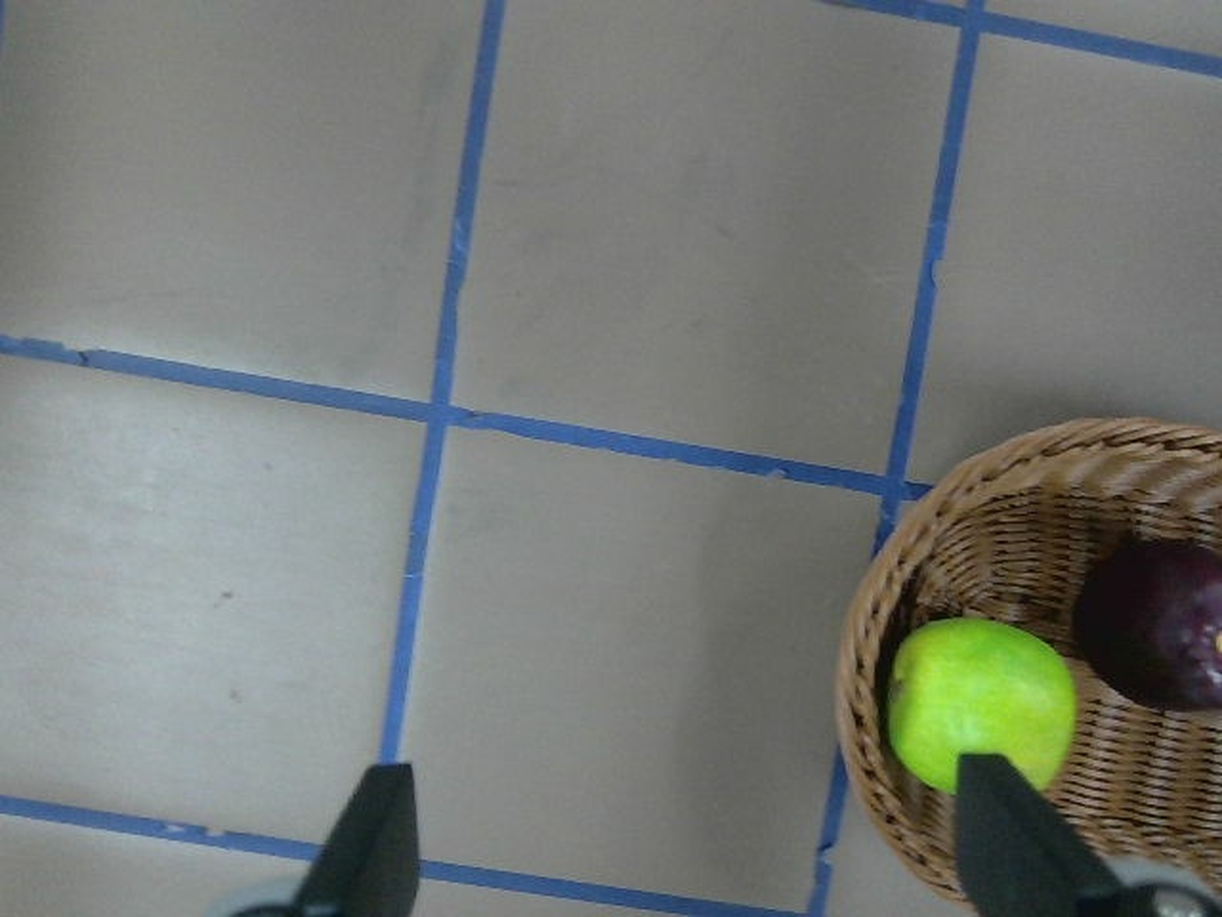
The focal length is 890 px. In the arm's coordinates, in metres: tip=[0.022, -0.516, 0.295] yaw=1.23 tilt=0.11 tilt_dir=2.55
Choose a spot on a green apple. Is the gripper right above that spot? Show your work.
Green apple: at (978, 686)
Where the gripper would land: (625, 566)
Error right in the picture ≈ 0.151 m
Error up in the picture ≈ -0.048 m
Picture right, in the arm's axes = (cos(yaw), sin(yaw)) = (cos(1.23), sin(1.23)) = (0.334, 0.942)
Picture up, in the arm's axes = (-sin(yaw), cos(yaw)) = (-0.942, 0.334)
Move = error right × picture right + error up × picture up = 0.151 × (0.334, 0.942) + (-0.048) × (-0.942, 0.334) = (0.096, 0.126) m
Target = tip + move = (0.022, -0.516) + (0.096, 0.126) = (0.118, -0.390) m
Length of the move = √(0.096² + 0.126²) = 0.158 m
Lined up (within 0.02 m)? 0.158 ≥ 0.02, so no
